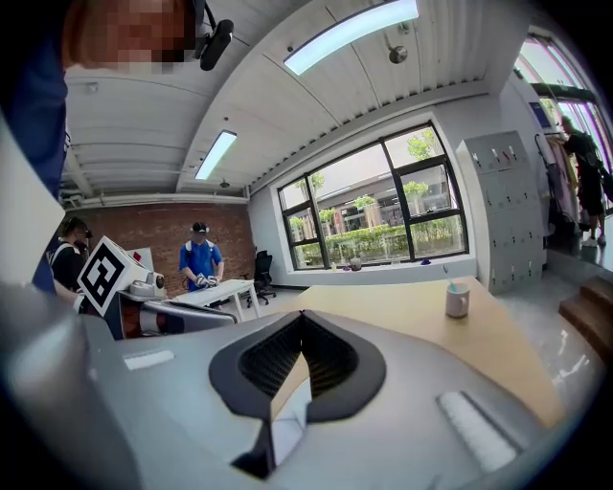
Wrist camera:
<question>Give me the range from the camera to the point at [363, 297].</question>
<answer>Its depth is about 0.66 m.</answer>
<question>What depth does the camera see the point at [178, 209] at?</question>
<answer>Close to 2.40 m.</answer>
<question>In terms of depth, which comes first from the camera: the point at [374, 181] or the point at [372, 292]?</question>
<answer>It's the point at [372, 292].</answer>
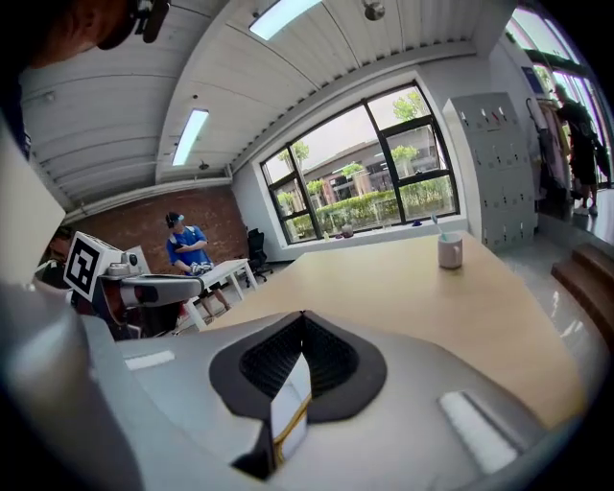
<question>Give me the range from the camera to the point at [252, 178].</question>
<answer>Its depth is about 3.00 m.</answer>
<question>What depth does the camera see the point at [388, 125] at?</question>
<answer>Close to 1.63 m.</answer>
<question>In terms of depth, which comes first from the camera: the point at [318, 148] or the point at [330, 293]?</question>
<answer>It's the point at [330, 293].</answer>
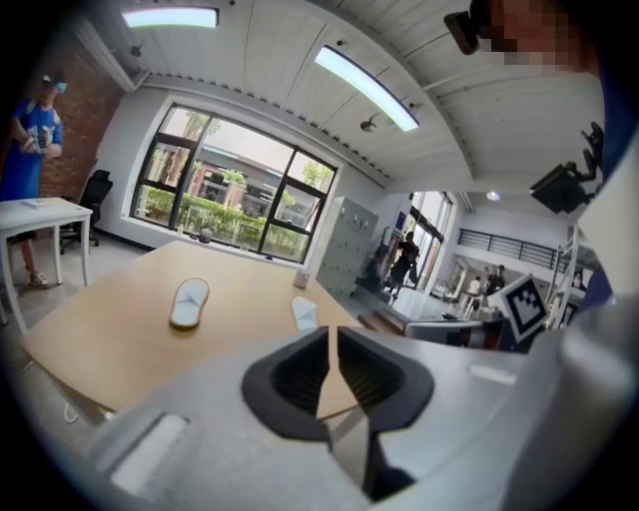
<question>Give me the range from the camera to the point at [237, 318].</question>
<answer>Its depth is about 0.39 m.</answer>
<question>What depth does the camera see the point at [341, 204] at?</question>
<answer>Close to 2.27 m.</answer>
<question>In terms of depth, which comes first from the camera: the point at [320, 290] or the point at [245, 128]?</question>
<answer>It's the point at [320, 290].</answer>
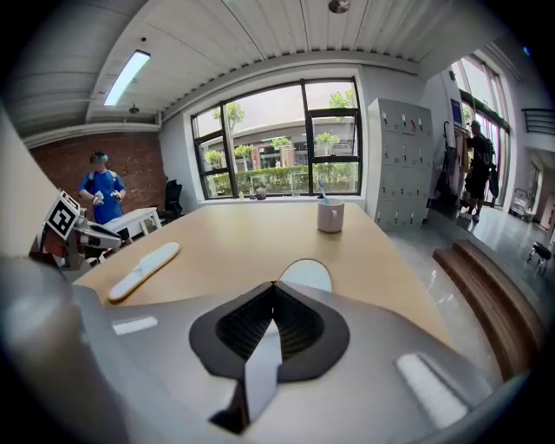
<question>Give me the range from the camera to the point at [334, 140].</question>
<answer>Its depth is about 1.88 m.</answer>
<question>What depth does the camera see the point at [177, 116] at?</question>
<answer>Close to 2.03 m.</answer>
<question>In terms of depth, which comes first from the camera: the point at [384, 287] or the point at [192, 268]?</question>
<answer>It's the point at [384, 287].</answer>
